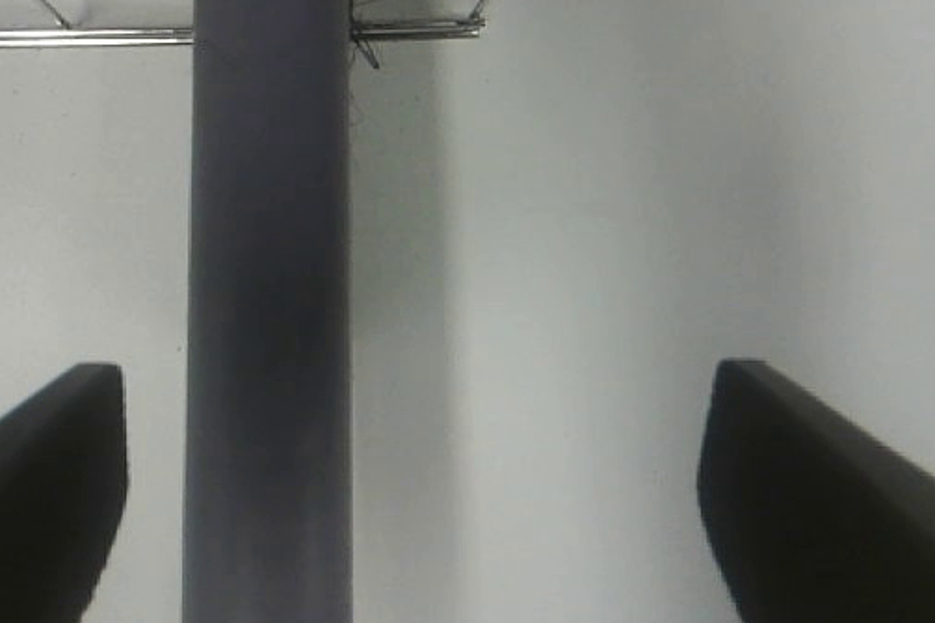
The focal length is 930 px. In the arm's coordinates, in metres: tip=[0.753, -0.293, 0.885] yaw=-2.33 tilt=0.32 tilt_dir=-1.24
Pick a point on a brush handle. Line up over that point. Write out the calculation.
Brush handle: pixel (268, 257)
Spot straight below the gripper: (325, 252)
Error right in the picture: about -0.019 m
Error up in the picture: about 0.017 m
Picture right, in the arm's axes = (cos(yaw), sin(yaw)) = (cos(-2.33), sin(-2.33)) = (-0.688, -0.725)
Picture up, in the arm's axes = (-sin(yaw), cos(yaw)) = (0.725, -0.688)
Move = error right * picture right + error up * picture up = -0.019 * (-0.688, -0.725) + 0.017 * (0.725, -0.688) = (0.025, 0.002) m
New position = tip + move = (0.753, -0.293) + (0.025, 0.002) = (0.778, -0.291) m
Distance to move = sqrt(0.025^2 + 0.002^2) = 0.025 m
Lined up before moving (within 0.02 m)? 0.025 >= 0.02, so no
